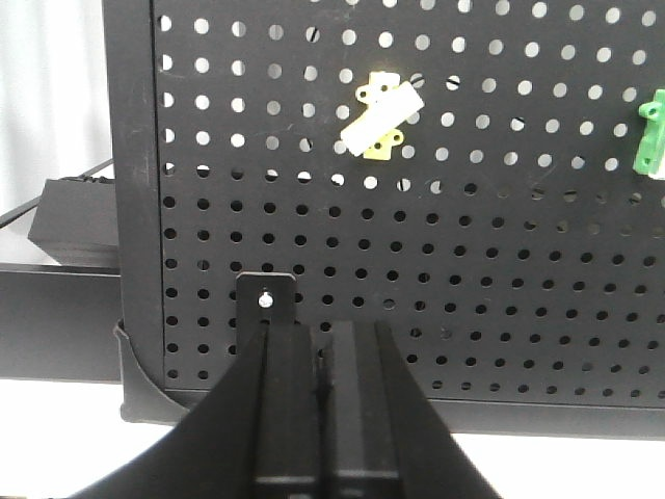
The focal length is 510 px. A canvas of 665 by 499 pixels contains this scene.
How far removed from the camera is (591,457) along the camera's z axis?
28.7 cm

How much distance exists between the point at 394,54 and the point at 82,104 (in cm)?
86.4

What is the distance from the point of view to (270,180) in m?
0.247

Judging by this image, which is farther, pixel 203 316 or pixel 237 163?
pixel 203 316

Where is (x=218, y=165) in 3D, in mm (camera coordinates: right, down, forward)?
(-48, -29, 240)

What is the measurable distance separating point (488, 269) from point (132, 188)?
0.178 metres

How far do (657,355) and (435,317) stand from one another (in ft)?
0.403

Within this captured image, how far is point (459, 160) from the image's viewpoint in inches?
9.48

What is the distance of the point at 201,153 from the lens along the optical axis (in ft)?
0.781

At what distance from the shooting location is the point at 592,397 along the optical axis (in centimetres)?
28.6

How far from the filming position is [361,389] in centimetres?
8.6

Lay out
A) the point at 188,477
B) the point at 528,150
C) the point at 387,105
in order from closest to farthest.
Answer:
the point at 188,477 → the point at 387,105 → the point at 528,150

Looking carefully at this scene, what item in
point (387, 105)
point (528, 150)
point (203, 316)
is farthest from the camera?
point (203, 316)

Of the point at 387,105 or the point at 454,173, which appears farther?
the point at 454,173

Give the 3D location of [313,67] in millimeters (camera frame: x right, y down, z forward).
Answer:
(-3, -71, 229)

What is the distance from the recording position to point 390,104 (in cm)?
21.8

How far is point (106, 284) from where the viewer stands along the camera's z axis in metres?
0.292

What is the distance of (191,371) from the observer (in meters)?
0.274

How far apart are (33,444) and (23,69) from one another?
84.8 cm

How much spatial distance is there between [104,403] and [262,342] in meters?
0.239

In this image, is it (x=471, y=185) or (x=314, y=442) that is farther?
(x=471, y=185)

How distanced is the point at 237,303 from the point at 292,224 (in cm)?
5.0

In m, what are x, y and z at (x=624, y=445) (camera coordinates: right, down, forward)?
(0.173, 0.124, 0.293)
